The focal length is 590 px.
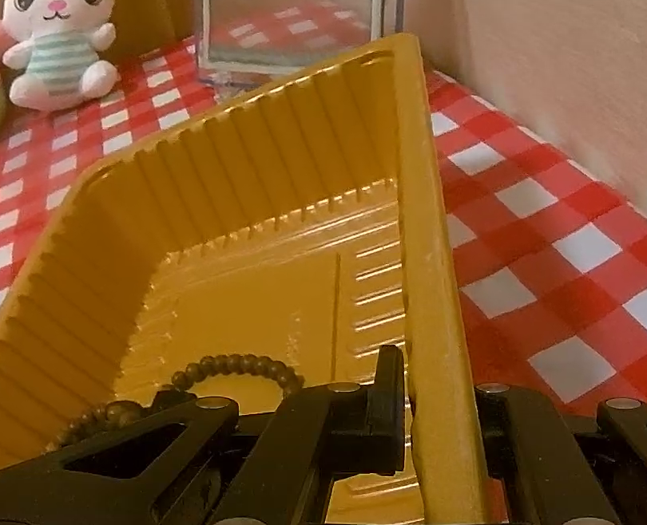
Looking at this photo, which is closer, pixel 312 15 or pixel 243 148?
pixel 243 148

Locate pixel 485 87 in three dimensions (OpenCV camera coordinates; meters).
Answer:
(0.120, -0.131, 0.422)

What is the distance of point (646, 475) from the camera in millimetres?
65

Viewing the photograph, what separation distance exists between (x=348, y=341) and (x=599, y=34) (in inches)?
8.25

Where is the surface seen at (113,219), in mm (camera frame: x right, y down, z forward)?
(-121, -22, 326)

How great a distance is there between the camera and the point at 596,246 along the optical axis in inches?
10.88

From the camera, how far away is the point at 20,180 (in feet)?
1.586

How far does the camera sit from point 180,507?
7.1 cm

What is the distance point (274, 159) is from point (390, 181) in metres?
0.063

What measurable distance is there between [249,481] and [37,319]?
0.223 metres

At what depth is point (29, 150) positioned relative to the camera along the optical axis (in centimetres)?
52.8

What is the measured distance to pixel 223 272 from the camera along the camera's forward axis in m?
0.300

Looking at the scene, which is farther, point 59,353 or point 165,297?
point 165,297

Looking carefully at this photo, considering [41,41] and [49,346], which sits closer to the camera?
[49,346]

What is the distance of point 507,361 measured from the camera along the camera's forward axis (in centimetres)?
24.1

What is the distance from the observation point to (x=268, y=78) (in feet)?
1.546

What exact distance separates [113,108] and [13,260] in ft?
0.731

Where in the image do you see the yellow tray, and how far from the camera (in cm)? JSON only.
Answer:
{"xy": [254, 185], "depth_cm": 31.2}
